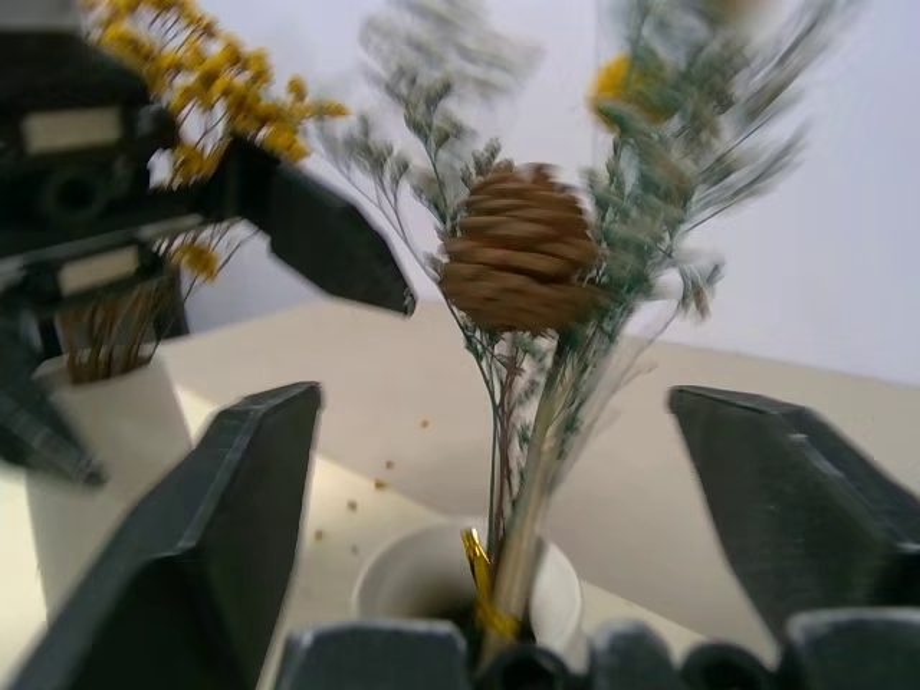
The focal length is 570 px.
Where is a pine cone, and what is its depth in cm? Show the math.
Location: (522, 255)
Opposite edges: (517, 329), (524, 167)
Span in the image = √((524 - 517)² + (329 - 167)²) = 162 px
Physical span ≈ 3.5 cm
Depth = focal length × physical span / span in the image = 570 × 3.5 / 162 = 12.3 cm
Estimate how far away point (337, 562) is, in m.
0.328
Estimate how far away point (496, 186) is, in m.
0.119
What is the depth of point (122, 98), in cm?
13.5
